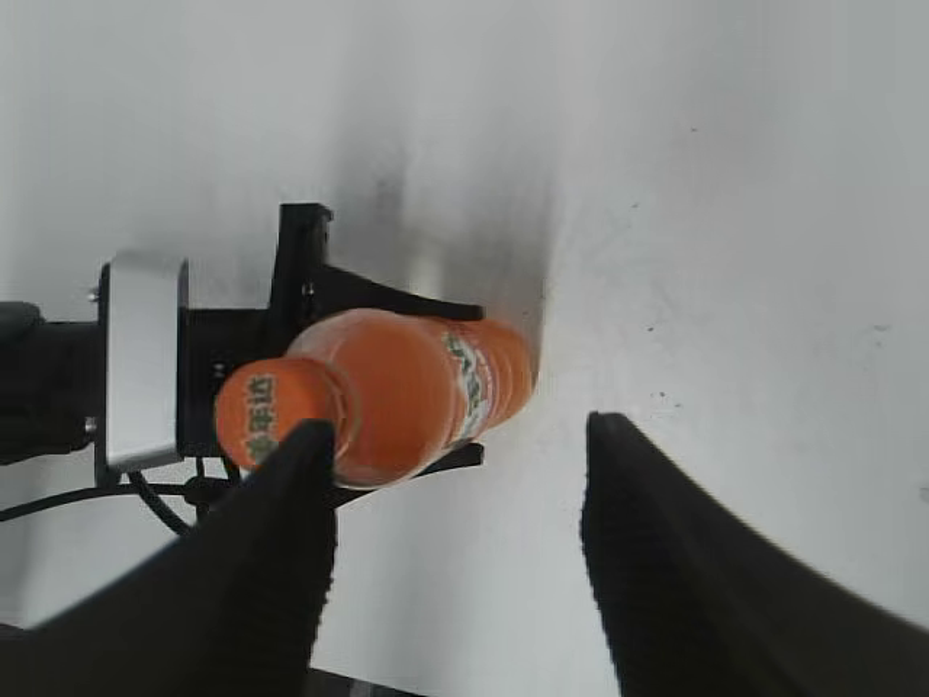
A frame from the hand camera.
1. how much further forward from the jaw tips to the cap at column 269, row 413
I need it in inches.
Around 2.1 in forward.
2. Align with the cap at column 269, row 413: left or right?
Confirmed: left.
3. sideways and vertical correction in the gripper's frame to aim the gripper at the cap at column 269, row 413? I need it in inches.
Move 1.8 in left and 0.8 in down.
